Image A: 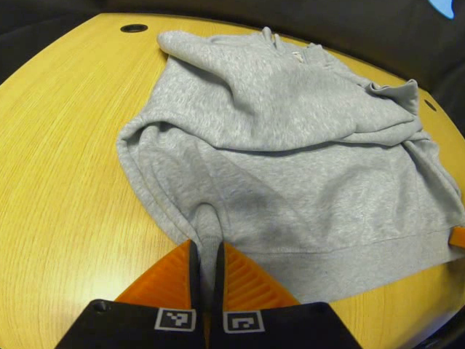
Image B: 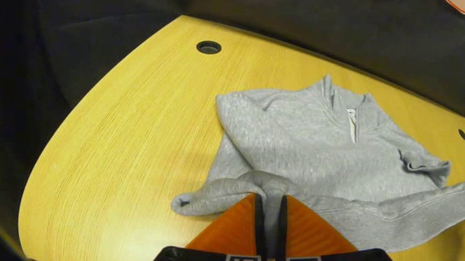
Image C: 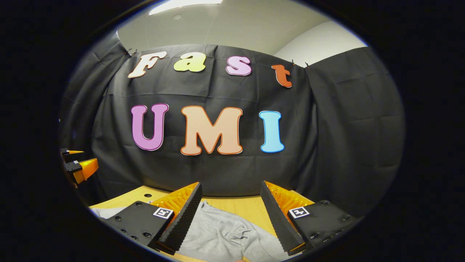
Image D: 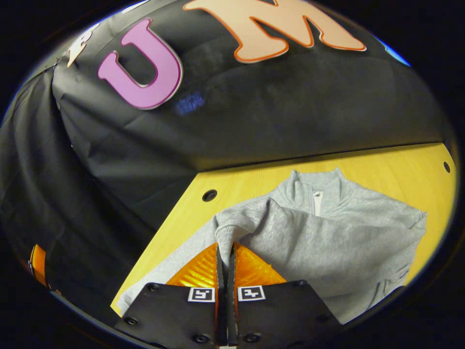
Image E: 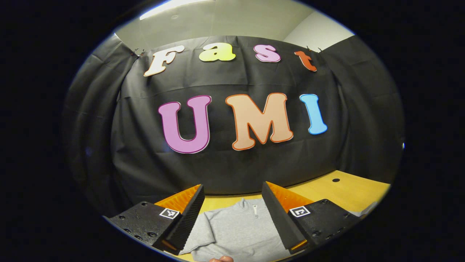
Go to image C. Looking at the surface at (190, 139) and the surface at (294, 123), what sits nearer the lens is the surface at (190, 139).
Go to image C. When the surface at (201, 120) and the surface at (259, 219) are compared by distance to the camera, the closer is the surface at (259, 219).
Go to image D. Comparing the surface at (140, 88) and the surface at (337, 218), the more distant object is the surface at (140, 88).
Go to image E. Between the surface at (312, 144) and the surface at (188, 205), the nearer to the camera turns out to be the surface at (188, 205).
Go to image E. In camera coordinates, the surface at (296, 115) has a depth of 606mm.
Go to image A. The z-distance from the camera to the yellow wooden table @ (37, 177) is 145mm.
